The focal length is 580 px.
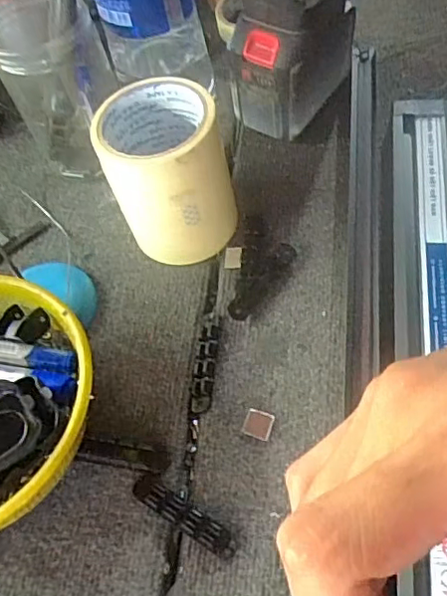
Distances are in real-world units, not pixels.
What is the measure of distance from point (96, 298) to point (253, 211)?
6.06 inches

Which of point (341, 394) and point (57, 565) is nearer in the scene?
point (57, 565)

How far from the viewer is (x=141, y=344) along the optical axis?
0.47 meters

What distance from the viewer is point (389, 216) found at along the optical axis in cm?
50.3

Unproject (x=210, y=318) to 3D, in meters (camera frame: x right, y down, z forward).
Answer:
(-0.010, 0.017, 0.466)

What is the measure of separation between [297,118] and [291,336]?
0.21 meters

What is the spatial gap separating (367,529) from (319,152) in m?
0.48

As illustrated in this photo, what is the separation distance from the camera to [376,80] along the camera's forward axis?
59.1cm

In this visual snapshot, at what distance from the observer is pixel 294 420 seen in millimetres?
419

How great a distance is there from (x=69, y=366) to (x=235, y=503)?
15.0cm

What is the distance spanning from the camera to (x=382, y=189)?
52.3 centimetres

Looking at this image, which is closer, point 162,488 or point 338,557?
point 338,557

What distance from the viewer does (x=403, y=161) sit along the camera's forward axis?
0.53 m

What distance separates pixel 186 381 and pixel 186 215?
12.7 cm

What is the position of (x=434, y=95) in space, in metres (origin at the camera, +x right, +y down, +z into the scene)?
(0.208, -0.200, 0.566)

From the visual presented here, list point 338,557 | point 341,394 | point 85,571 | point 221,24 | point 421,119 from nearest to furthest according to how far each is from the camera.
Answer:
point 338,557
point 85,571
point 341,394
point 421,119
point 221,24

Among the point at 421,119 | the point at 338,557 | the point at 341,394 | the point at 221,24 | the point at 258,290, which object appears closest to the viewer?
the point at 338,557

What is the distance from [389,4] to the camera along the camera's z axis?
2.166ft

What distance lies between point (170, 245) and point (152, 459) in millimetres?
169

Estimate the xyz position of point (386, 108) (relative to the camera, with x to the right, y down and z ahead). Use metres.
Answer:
(0.163, -0.189, 0.576)

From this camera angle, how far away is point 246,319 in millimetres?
461

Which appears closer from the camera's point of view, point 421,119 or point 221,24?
point 421,119

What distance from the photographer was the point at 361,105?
0.58 meters
